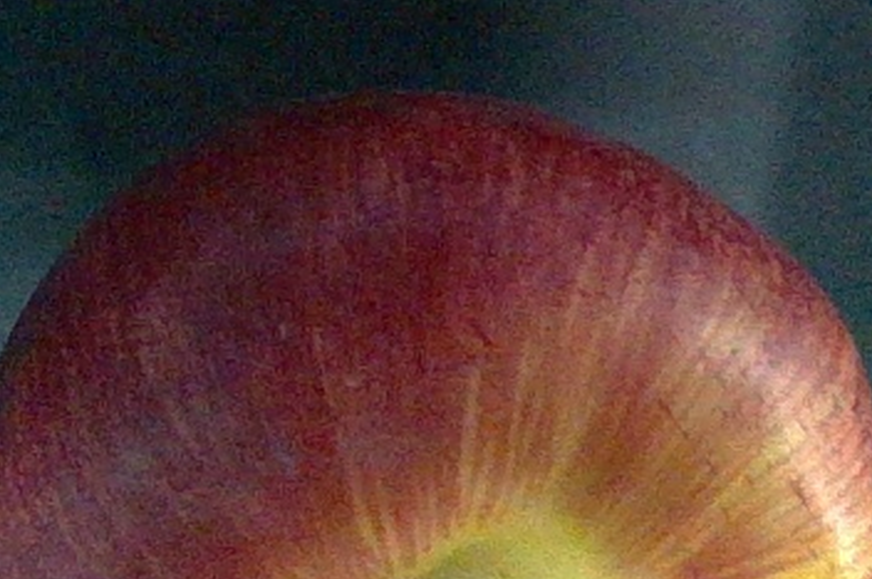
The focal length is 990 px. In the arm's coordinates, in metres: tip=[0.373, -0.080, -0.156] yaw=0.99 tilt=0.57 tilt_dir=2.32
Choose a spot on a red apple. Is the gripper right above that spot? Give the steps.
Red apple: at (390, 369)
Spot straight below the gripper: (392, 403)
Offset right in the picture ≈ -0.009 m
Offset up in the picture ≈ 0.010 m
Picture right, in the arm's axes = (cos(yaw), sin(yaw)) = (cos(0.99), sin(0.99)) = (0.549, 0.836)
Picture up, in the arm's axes = (-sin(yaw), cos(yaw)) = (-0.836, 0.549)
Move = offset right · picture right + offset up · picture up = -0.009 · (0.549, 0.836) + 0.010 · (-0.836, 0.549) = (-0.013, -0.002) m
Goal = tip + move = (0.373, -0.080) + (-0.013, -0.002) = (0.360, -0.082) m
Distance to move = √((-0.013)² + (-0.002)²) = 0.013 m
Lined up (within 0.02 m)? 0.013 < 0.02, so yes
